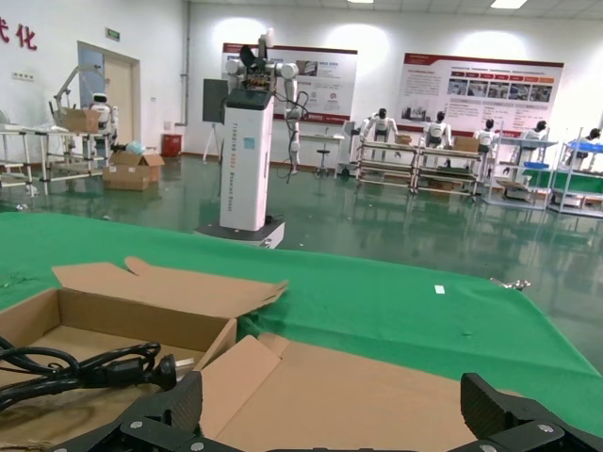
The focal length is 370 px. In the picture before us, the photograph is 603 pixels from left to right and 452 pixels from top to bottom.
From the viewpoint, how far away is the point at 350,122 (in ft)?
20.981

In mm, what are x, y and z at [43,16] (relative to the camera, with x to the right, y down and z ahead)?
(-3302, -2695, 4644)

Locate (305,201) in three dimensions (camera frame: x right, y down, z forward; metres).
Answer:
(0.028, -0.334, 4.734)

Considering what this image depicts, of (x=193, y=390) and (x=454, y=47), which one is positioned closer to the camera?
(x=193, y=390)

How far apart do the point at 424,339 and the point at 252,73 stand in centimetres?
235.1

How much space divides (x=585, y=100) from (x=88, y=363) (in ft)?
24.791

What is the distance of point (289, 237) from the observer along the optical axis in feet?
11.222

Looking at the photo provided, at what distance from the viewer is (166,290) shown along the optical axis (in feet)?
1.863

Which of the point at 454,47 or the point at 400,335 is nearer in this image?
the point at 400,335

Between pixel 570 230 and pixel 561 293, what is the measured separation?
2.338 meters

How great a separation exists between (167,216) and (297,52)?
162.16 inches

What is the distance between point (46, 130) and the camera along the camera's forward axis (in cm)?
420.5

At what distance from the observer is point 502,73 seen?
601.4 centimetres

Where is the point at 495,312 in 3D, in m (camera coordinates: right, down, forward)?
(0.328, 0.144, 0.627)

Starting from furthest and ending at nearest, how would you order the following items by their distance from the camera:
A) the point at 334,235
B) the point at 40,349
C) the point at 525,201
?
the point at 525,201
the point at 334,235
the point at 40,349

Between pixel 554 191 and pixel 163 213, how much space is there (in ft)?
17.848

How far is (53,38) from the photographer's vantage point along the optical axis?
188.71 inches

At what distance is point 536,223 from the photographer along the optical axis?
15.473 feet

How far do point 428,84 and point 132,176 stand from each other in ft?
16.103

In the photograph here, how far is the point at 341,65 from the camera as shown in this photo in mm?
6320

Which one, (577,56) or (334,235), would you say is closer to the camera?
(334,235)

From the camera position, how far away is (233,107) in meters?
2.401

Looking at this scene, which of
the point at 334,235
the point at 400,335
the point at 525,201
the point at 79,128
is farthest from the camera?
the point at 525,201
